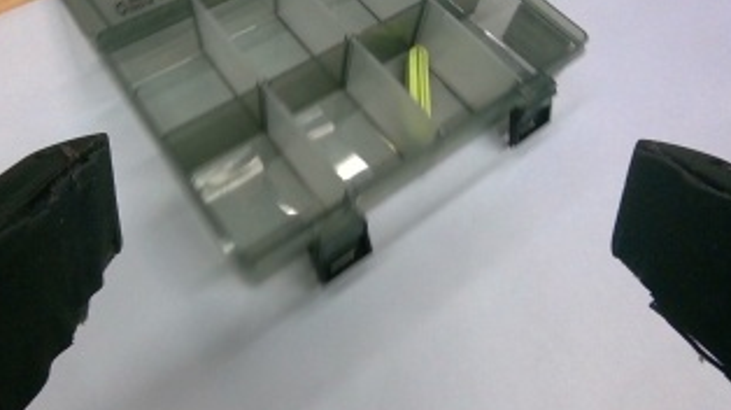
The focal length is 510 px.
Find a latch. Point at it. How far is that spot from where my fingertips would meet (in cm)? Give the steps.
Where the fingertips would meet: pixel (362, 171), depth: about 11.4 cm
Latch: pixel (343, 248), depth: about 20.5 cm
Ahead = object depth - fingertip depth = 20.5 - 11.4 = 9.1 cm
Right of the fingertips: about 0.0 cm
Down from the fingertips: about 3.7 cm
Total distance = sqrt(ahead^2 + right^2 + down^2) = sqrt(9.1^2 + 0.0^2 + 3.7^2) = 9.8 cm
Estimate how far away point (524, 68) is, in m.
0.280
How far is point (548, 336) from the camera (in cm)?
21.3
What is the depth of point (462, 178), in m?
0.247
